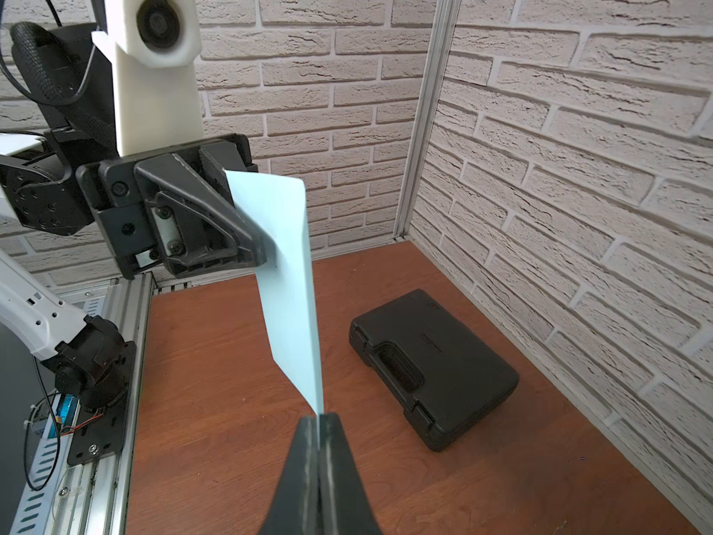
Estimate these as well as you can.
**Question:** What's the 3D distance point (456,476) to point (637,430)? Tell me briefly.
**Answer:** Estimated: 0.307 meters.

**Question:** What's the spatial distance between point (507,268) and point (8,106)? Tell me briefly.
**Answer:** Just about 0.967 meters.

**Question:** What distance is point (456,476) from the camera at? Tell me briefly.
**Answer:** Estimated at 0.460 meters.

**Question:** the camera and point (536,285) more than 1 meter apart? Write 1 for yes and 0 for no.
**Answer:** 0

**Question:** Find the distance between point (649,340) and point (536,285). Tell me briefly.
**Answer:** Best guess: 0.169 meters.

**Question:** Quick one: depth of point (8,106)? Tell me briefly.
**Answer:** About 0.434 meters.

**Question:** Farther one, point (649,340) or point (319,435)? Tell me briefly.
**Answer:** The more distant is point (649,340).

